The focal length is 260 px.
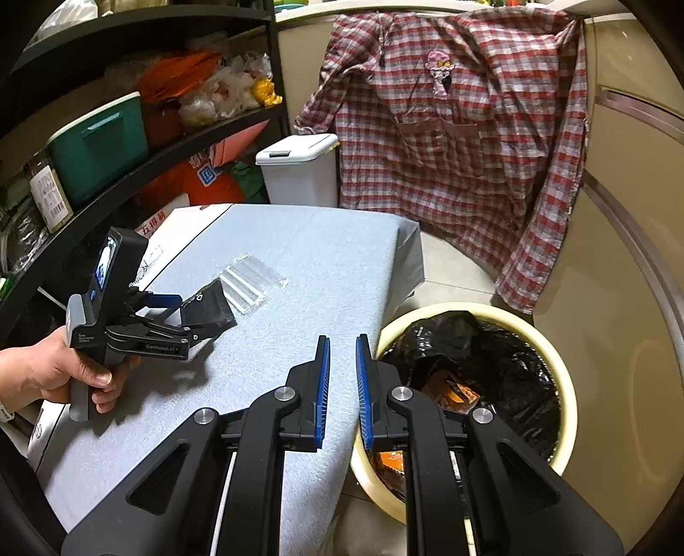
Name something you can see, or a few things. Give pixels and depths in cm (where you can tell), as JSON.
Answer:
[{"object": "hanging plaid shirt", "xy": [449, 128], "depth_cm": 58.3}, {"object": "straw wrapper", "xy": [252, 285], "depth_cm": 33.3}, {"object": "cream-rimmed bin", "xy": [568, 385]}, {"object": "white lidded bin", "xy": [299, 171], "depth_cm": 68.4}, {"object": "packet", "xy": [210, 306], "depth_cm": 30.2}]

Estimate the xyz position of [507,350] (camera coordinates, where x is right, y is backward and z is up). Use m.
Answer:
(0.222, -0.293, -0.095)

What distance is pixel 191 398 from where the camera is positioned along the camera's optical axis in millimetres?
219

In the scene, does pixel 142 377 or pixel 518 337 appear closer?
pixel 142 377

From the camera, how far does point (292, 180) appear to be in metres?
0.71

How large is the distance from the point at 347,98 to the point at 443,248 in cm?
59.0

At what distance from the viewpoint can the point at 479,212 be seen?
2.306ft

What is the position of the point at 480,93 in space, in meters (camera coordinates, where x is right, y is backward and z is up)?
(0.325, -0.437, 0.438)

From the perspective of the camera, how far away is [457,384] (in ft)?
1.16

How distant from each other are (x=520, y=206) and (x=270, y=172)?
0.67 metres

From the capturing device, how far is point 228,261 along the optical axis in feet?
1.23

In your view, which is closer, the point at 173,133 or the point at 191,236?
the point at 191,236

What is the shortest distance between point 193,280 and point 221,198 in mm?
445

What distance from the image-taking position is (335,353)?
0.25 metres

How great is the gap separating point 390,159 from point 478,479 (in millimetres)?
899

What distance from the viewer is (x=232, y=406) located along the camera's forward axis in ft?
0.71

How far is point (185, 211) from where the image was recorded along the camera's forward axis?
49.4 cm

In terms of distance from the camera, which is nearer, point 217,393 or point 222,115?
point 217,393
